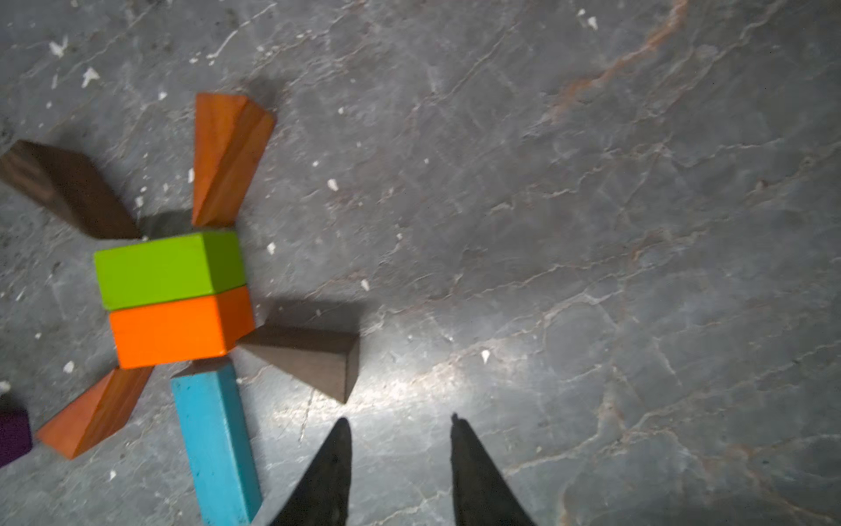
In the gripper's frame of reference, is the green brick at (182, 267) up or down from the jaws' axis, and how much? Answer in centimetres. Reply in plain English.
The up/down move of the end effector in its own frame that lines it up with the green brick at (182, 267) is 2.1 cm up.
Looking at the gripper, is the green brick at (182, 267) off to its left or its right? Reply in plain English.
The green brick at (182, 267) is positioned to the gripper's left.
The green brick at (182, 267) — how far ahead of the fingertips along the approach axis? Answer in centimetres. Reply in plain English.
Along where the gripper points, the separation between its tips and the green brick at (182, 267) is 6.7 cm.
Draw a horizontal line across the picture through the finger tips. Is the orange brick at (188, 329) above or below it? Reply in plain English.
The orange brick at (188, 329) appears above the finger tips in the picture.
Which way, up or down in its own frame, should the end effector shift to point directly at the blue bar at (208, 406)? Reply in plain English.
In the gripper frame, the vertical direction toward the blue bar at (208, 406) is down.
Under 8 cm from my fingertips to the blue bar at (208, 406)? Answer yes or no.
No
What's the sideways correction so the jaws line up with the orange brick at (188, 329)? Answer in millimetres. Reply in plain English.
In the left-right direction, the orange brick at (188, 329) is displaced from the claw by 111 mm left.
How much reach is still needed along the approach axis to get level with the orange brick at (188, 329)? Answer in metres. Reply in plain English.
The gripper's remaining advance to be level with the orange brick at (188, 329) is 0.056 m.
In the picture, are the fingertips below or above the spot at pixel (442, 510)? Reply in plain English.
In the picture, the fingertips are above the spot at pixel (442, 510).
